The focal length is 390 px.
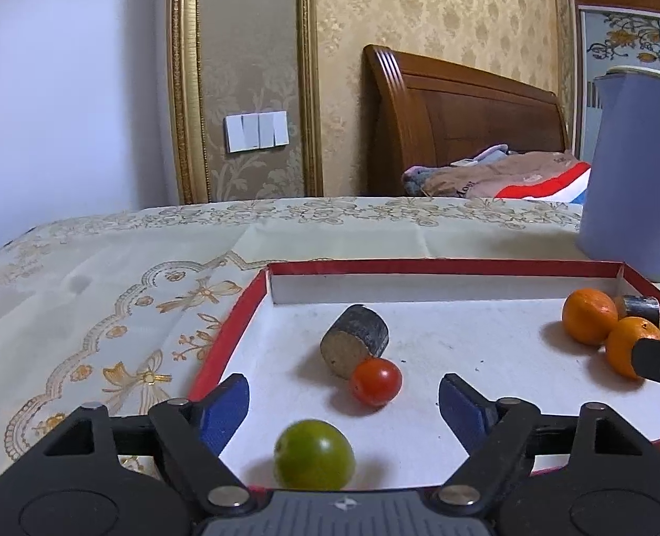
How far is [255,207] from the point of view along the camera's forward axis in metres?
0.57

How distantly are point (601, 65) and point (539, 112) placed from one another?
1635mm

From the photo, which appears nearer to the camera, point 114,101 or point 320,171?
point 114,101

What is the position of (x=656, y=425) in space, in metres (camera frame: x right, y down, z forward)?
(0.188, 0.089, 0.155)

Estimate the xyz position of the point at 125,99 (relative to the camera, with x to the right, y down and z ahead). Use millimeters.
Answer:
(-467, -388, 751)

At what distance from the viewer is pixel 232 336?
22.3 centimetres

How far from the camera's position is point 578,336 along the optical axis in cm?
22.7

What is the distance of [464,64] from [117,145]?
4.568 feet

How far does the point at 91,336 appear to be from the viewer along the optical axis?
0.883 ft

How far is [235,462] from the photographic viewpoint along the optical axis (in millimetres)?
166

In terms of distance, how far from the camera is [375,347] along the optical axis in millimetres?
213

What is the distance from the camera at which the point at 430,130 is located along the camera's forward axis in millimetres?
1235

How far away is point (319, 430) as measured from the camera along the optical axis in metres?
0.14

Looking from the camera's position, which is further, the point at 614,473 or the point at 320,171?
the point at 320,171

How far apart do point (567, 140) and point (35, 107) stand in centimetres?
274.0

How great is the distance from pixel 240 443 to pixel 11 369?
21.0 cm

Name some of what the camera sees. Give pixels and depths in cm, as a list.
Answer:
- wooden headboard (464, 110): 137.0 cm
- green fruit (315, 454): 13.8 cm
- red-rimmed white tray (254, 299): 26.3 cm
- red tomato (375, 382): 19.3 cm
